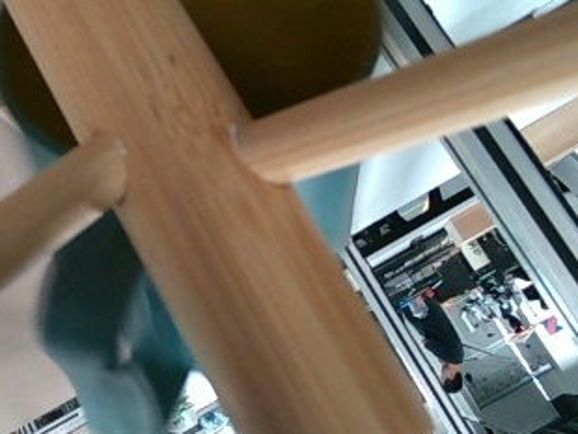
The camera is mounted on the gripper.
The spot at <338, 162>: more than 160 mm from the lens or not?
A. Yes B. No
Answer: B
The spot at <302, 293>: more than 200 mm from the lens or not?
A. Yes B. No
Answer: B
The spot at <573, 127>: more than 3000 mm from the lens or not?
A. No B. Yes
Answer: A
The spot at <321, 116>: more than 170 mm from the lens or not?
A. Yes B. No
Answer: B
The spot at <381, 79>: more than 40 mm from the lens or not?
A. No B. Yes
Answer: B
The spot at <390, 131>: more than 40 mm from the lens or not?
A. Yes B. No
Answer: A
